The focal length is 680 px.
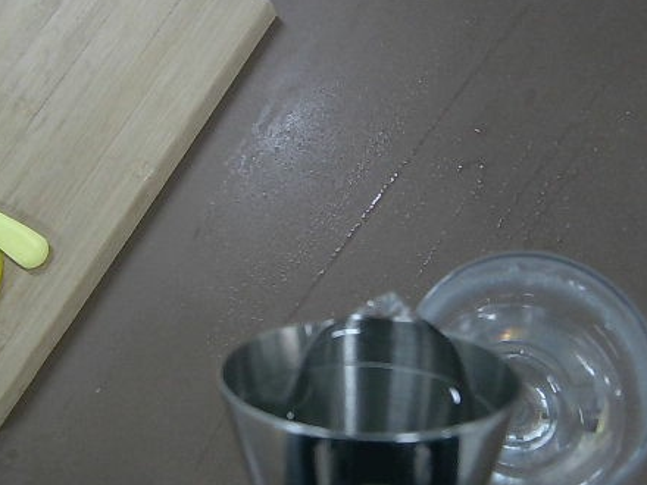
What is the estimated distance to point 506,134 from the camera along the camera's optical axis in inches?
15.82

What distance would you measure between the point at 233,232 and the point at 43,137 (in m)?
0.154

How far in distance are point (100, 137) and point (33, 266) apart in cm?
9.5

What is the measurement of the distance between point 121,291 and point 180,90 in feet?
0.449

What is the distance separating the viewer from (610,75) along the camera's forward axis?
0.399 metres

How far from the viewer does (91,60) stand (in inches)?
18.54

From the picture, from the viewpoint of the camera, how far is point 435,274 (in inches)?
15.14

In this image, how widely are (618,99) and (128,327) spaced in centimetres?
31.7

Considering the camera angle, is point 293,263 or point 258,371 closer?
point 258,371

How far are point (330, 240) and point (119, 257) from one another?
5.41 inches

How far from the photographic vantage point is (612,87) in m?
0.397

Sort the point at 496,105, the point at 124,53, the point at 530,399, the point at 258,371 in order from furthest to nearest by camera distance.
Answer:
1. the point at 124,53
2. the point at 496,105
3. the point at 530,399
4. the point at 258,371

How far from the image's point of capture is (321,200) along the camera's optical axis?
16.34 inches

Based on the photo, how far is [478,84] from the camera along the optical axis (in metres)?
0.416

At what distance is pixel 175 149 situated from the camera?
0.437 metres

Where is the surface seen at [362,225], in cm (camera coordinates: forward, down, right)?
(40.4, -1.0, 2.3)

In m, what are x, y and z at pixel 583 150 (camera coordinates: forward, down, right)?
(0.388, -0.052, 0.145)

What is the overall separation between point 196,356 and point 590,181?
0.801 ft

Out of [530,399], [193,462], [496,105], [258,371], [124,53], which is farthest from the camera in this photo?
[124,53]

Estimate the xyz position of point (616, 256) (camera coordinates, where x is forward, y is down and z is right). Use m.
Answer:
(0.366, 0.007, 0.154)

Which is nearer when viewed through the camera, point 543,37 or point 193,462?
point 193,462

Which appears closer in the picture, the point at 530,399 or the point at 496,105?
the point at 530,399

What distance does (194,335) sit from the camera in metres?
0.405
